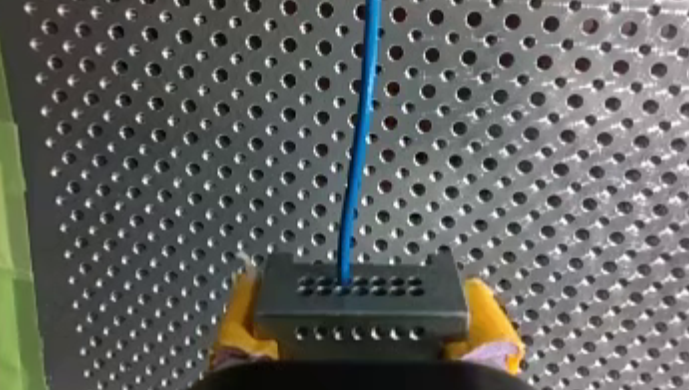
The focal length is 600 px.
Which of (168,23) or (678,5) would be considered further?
(168,23)

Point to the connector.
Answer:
(360,293)

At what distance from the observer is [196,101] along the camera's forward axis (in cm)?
36.0

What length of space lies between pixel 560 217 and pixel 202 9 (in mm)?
240

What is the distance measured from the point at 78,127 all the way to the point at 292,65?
141 millimetres

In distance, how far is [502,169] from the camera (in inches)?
13.88

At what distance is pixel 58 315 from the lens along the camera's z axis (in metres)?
0.434

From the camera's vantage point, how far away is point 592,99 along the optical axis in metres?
0.332

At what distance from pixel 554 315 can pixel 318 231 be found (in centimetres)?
16.1

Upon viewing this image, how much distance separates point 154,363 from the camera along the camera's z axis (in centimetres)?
43.9

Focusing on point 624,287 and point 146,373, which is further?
point 146,373

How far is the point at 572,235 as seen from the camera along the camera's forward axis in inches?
14.29

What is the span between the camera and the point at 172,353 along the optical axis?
0.436m

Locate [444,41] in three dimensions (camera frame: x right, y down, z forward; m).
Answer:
(0.054, -0.084, 0.329)

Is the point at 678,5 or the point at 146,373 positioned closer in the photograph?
the point at 678,5

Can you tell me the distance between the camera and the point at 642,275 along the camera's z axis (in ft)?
1.209

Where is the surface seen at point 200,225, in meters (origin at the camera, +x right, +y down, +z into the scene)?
(-0.095, 0.020, 0.396)
